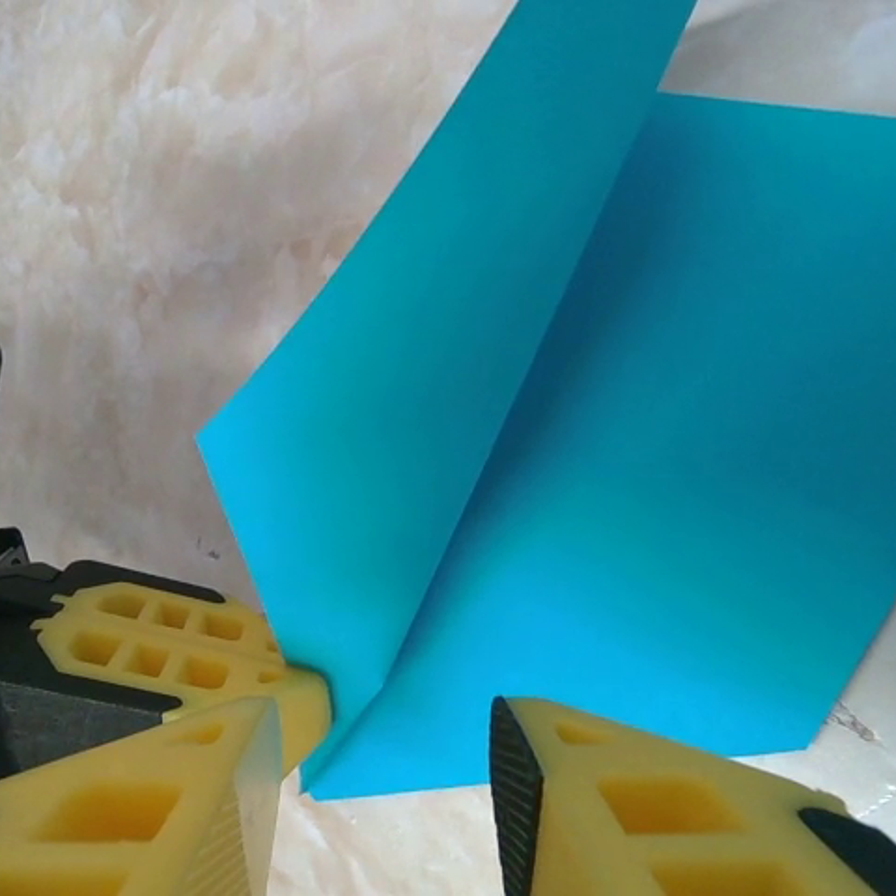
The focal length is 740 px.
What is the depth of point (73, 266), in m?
0.328
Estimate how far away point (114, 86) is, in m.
0.307
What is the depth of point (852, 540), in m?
0.118
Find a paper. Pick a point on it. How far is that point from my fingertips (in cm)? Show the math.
Where the fingertips would meet: at (391, 733), depth ~ 9.3 cm
Paper: at (687, 532), depth ~ 13.6 cm
Forward = object depth - fingertip depth = 13.6 - 9.3 = 4.3 cm
Right of the fingertips ~ 5.5 cm
Down from the fingertips ~ -2.1 cm
Distance = sqrt(forward**2 + right**2 + down**2) = sqrt(4.3**2 + 5.5**2 + (-2.1)**2) = 7.3 cm
